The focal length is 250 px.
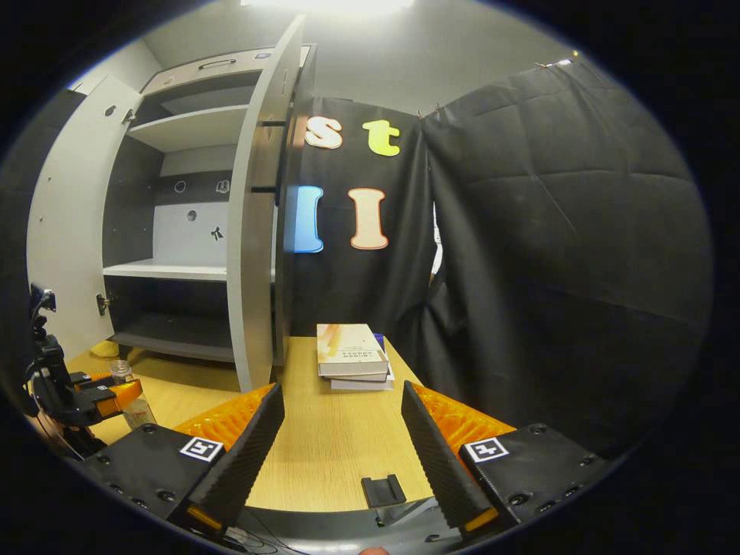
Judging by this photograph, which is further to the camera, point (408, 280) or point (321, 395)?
point (408, 280)

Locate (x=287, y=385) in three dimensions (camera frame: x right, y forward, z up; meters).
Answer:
(-0.203, 0.541, -0.313)

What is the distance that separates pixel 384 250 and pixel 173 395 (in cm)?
91.6

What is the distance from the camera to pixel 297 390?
0.528m

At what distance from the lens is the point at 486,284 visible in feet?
2.506

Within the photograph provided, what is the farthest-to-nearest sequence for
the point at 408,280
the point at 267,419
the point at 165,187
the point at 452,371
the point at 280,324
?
the point at 408,280, the point at 452,371, the point at 165,187, the point at 280,324, the point at 267,419

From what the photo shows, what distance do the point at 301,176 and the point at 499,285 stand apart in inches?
32.83

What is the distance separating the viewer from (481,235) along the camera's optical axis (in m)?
0.782

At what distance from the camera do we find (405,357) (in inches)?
41.70

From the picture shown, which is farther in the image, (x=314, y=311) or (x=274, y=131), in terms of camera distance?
(x=314, y=311)

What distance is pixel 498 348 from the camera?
68.3 cm

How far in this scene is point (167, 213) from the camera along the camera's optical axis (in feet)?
1.849

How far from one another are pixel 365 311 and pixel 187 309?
676 mm

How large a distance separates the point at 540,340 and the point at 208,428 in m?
0.744

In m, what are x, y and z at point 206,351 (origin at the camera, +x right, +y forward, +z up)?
(-0.391, 0.473, -0.203)

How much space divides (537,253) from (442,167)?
617mm

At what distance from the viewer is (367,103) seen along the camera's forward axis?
1.028 metres

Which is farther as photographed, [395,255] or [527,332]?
[395,255]

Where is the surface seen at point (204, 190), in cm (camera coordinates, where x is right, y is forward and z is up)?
(-50.6, 59.2, 31.6)

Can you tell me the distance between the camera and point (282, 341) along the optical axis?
0.474 m

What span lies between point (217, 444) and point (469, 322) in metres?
0.869

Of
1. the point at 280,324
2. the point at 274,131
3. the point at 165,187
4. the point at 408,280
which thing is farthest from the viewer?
the point at 408,280

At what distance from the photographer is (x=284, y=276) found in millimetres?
487
